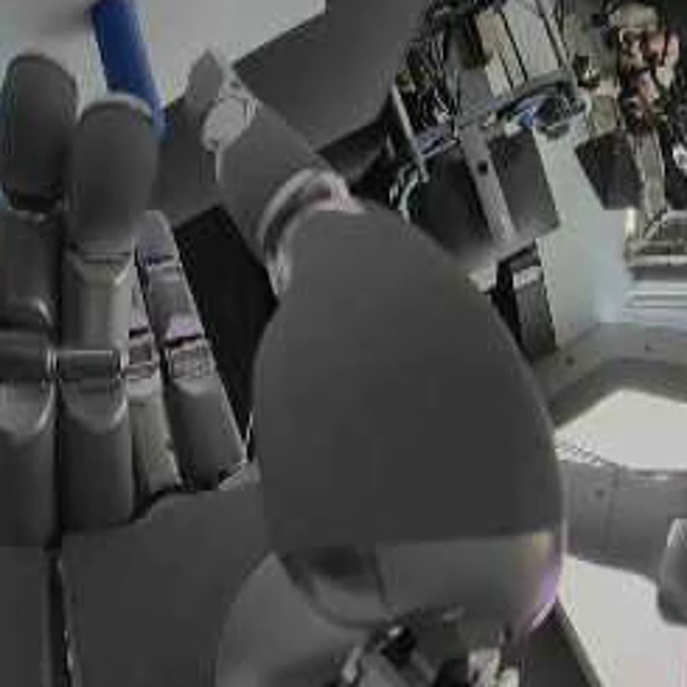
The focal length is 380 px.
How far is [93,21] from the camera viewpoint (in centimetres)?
8.3

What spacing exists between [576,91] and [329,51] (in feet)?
3.807

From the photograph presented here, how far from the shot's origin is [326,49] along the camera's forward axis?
24.2 cm

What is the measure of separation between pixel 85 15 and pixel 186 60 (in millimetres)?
75

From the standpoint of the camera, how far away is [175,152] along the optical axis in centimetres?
28.0

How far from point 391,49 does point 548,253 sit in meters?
3.521

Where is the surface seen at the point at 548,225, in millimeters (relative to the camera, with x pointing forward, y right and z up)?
(1243, 742, 303)

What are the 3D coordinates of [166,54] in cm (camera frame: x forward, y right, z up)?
(13.7, -7.8, 10.7)

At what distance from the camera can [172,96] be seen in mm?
181

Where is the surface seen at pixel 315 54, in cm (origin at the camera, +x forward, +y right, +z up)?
(24.0, -1.4, 16.7)

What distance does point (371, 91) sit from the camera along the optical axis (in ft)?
1.355

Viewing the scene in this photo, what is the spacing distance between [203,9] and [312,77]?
175 mm

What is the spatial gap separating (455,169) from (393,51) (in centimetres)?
101.1

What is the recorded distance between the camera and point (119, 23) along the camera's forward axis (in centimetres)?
8.3

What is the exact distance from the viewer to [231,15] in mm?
139

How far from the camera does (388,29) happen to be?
0.259 metres

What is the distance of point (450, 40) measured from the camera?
1.146 meters
